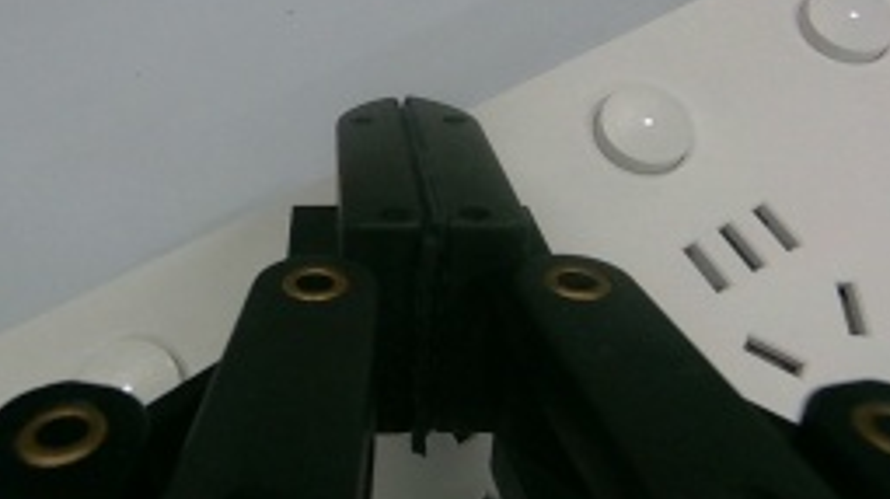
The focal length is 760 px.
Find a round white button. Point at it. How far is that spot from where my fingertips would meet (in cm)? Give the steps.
Where the fingertips would meet: at (379, 169), depth ≈ 10.8 cm
Round white button: at (643, 123), depth ≈ 11.6 cm
Ahead = object depth − fingertip depth = 11.6 − 10.8 = 0.8 cm
Right of the fingertips ≈ 4.1 cm
Down from the fingertips ≈ -0.7 cm
Straight-line distance = √(ahead² + right² + down²) = √(0.8² + 4.1² + (-0.7)²) = 4.2 cm
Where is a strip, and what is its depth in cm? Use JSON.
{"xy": [863, 183], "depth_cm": 11.2}
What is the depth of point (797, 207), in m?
0.111
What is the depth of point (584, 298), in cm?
7.5
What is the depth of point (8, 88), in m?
0.163
